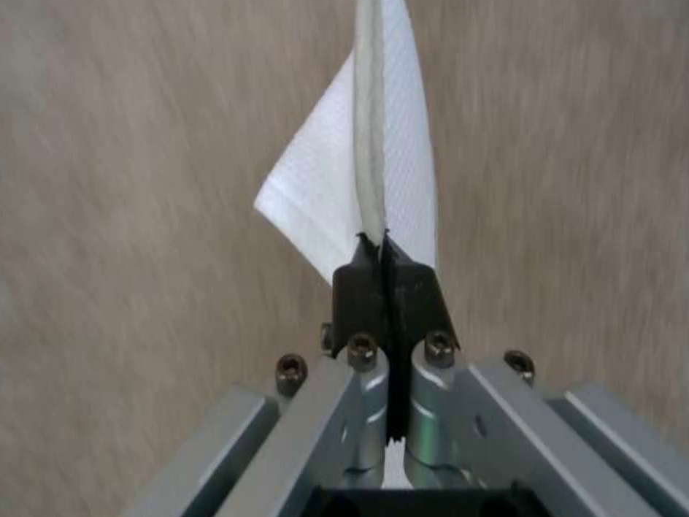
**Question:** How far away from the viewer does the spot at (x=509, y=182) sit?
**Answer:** Approx. 28.7 centimeters

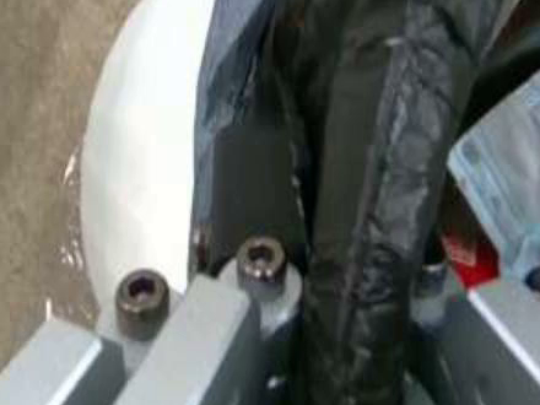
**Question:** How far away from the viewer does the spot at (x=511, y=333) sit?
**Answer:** Approx. 8.4 centimeters

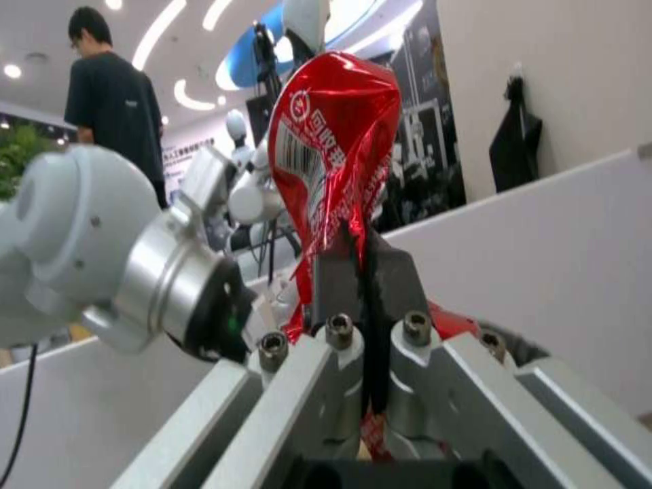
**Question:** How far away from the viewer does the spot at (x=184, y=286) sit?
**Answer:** Approx. 26.2 centimeters

